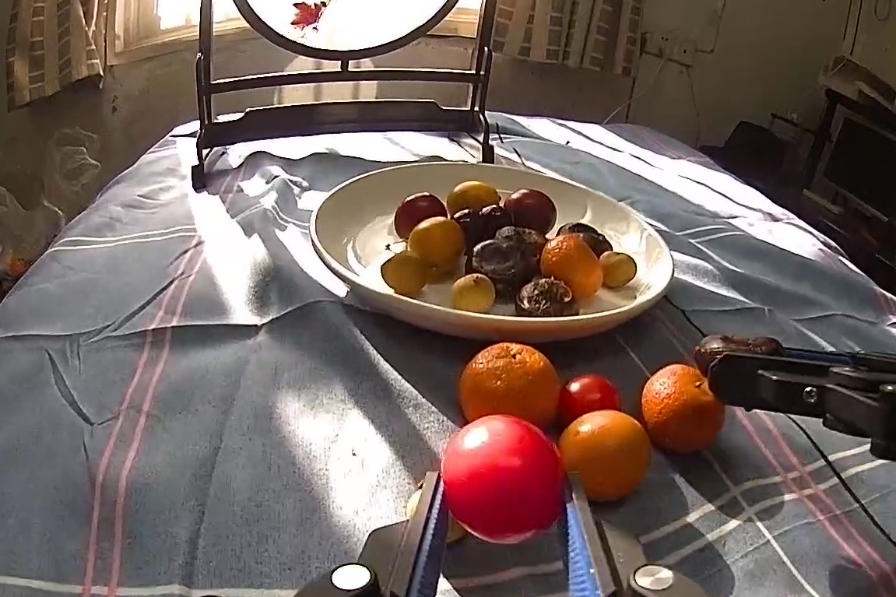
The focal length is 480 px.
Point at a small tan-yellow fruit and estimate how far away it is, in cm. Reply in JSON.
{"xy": [620, 268], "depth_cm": 31.4}
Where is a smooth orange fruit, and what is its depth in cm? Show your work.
Location: (515, 381)
Edge pixels: (459, 379), (560, 387)
Apparent size = sqrt((560 - 459)^2 + (387 - 379)^2) = 101 px
Real size ≈ 4.4 cm
Depth = focal length * real size / apparent size = 480 * 4.4 / 101 = 20.9 cm
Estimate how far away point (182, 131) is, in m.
0.540
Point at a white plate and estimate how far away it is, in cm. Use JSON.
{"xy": [351, 226], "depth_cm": 32.9}
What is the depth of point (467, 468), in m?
0.109
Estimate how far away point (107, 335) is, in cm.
22.3
